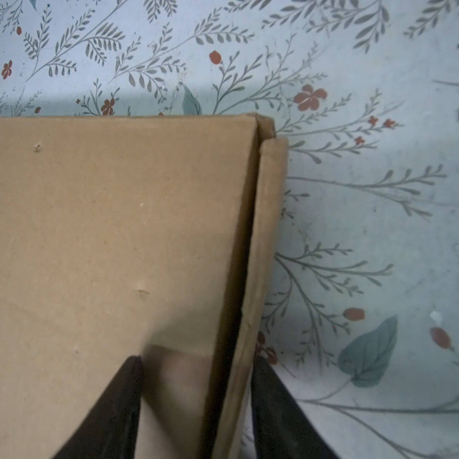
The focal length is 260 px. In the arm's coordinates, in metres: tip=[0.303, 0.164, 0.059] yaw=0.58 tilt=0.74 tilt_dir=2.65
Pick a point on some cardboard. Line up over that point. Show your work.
Cardboard: at (80, 244)
Going straight down, the gripper lands at: (193, 370)
Error right in the picture ~ -0.052 m
Error up in the picture ~ 0.045 m
Picture right, in the arm's axes = (cos(yaw), sin(yaw)) = (cos(0.58), sin(0.58)) = (0.836, 0.548)
Picture up, in the arm's axes = (-sin(yaw), cos(yaw)) = (-0.548, 0.836)
Move = error right * picture right + error up * picture up = -0.052 * (0.836, 0.548) + 0.045 * (-0.548, 0.836) = (-0.068, 0.009) m
Goal = tip + move = (0.303, 0.164) + (-0.068, 0.009) = (0.235, 0.173) m
Length of the move = sqrt((-0.068)**2 + 0.009**2) = 0.069 m
Lined up already (within 0.02 m)? 0.069 >= 0.02, so no
